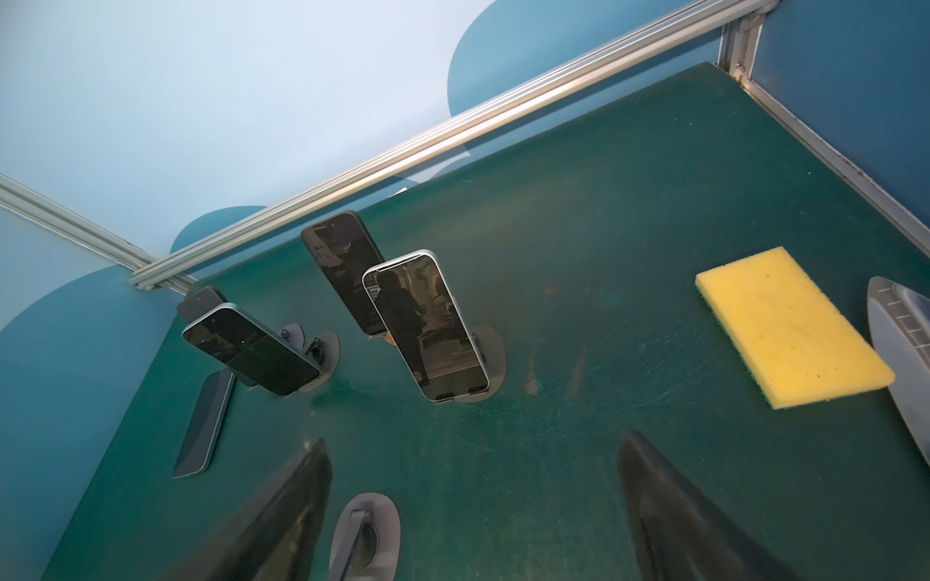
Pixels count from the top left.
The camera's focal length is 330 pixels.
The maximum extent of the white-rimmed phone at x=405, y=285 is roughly 14.7 cm.
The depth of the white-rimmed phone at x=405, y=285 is 28.0 cm.
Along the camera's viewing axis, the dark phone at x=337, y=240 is 34.5 cm out.
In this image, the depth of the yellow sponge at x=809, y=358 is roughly 24.5 cm.
